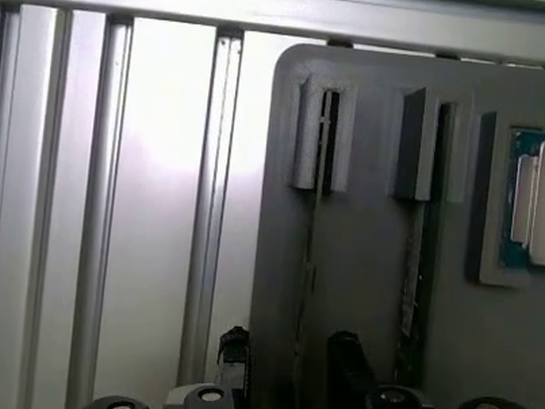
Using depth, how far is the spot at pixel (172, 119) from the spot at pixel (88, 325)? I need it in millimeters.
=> 81 mm
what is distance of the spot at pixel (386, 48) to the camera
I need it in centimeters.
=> 19.2 cm
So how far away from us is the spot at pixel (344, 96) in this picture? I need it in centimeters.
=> 16.1 cm
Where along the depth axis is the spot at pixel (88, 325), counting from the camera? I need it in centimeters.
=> 19.3 cm
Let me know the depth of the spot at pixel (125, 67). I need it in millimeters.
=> 189 mm
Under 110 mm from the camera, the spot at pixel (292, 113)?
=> No
